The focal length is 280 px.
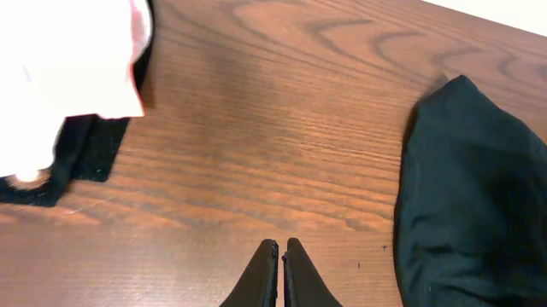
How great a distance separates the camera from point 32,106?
0.584ft

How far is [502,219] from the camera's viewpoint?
0.363 metres

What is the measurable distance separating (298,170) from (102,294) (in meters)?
0.211

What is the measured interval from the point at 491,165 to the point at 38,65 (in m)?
0.495

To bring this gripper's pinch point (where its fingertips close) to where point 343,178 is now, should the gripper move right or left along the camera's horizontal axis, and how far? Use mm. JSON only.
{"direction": "right", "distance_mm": 78}

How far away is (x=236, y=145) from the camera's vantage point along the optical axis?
292 millimetres

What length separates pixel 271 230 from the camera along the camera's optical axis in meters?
0.281

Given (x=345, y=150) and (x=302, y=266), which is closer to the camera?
(x=302, y=266)

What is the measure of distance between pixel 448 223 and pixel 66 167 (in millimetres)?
406

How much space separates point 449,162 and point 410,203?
0.088 metres

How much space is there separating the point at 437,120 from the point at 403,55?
0.104m

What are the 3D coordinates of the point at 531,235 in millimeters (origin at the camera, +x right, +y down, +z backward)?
(340, 109, -366)

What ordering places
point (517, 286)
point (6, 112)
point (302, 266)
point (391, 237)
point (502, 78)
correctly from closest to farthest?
point (302, 266)
point (6, 112)
point (391, 237)
point (517, 286)
point (502, 78)

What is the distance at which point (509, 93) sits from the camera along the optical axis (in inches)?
17.15

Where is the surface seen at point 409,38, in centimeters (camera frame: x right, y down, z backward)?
(19.5, -16.8, -40.1)

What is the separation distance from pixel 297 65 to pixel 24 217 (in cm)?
30.4

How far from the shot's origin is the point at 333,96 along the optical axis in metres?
0.340

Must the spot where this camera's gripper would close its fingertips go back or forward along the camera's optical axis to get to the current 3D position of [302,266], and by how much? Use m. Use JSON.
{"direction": "back", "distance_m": 0.024}

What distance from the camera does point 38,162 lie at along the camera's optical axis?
0.615ft

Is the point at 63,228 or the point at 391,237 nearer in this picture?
the point at 63,228

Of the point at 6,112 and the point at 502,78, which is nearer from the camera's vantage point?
the point at 6,112

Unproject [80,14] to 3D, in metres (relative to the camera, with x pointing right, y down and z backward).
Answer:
(-0.127, -0.090, -0.178)

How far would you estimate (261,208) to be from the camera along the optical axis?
0.931 ft

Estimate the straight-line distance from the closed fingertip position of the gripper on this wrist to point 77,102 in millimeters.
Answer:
185

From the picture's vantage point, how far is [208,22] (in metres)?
0.316

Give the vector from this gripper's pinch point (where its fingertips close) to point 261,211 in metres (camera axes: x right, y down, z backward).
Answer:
(-0.014, 0.025, -0.188)

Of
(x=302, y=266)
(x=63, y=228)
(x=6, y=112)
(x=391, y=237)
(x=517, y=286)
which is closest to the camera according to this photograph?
(x=302, y=266)
